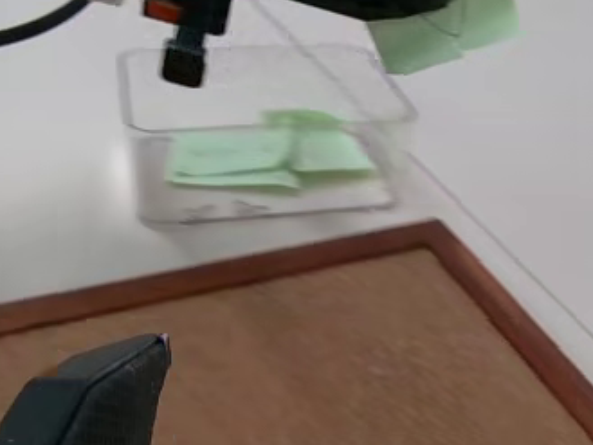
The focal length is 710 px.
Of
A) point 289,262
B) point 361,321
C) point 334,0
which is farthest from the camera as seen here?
point 289,262

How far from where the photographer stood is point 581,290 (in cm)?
34.2

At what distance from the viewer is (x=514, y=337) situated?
292mm

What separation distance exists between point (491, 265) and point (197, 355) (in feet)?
0.53

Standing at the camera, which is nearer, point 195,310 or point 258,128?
point 195,310

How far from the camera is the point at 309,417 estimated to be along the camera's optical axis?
254 millimetres

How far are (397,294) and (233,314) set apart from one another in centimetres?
7.4

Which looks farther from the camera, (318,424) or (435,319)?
(435,319)

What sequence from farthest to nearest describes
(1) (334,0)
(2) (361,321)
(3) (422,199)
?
(3) (422,199)
(2) (361,321)
(1) (334,0)

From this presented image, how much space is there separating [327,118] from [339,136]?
0.079ft

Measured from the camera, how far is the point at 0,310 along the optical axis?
313 millimetres

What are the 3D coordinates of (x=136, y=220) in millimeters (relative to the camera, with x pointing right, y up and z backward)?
(-83, 0, -374)

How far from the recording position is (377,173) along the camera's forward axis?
423 millimetres

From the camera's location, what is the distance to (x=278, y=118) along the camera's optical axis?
0.47 meters

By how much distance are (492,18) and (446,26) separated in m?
0.02

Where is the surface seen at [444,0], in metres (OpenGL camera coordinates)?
(0.049, 0.072, -0.238)

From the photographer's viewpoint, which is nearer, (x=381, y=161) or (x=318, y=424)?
(x=318, y=424)

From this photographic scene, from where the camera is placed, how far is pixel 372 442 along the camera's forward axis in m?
0.25

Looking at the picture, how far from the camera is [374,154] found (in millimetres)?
438

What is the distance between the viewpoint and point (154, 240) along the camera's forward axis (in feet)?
1.18

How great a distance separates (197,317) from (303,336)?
46 millimetres

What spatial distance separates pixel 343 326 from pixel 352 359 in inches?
0.74

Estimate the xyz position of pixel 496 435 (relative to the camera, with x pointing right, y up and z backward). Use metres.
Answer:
(0.074, -0.078, -0.251)
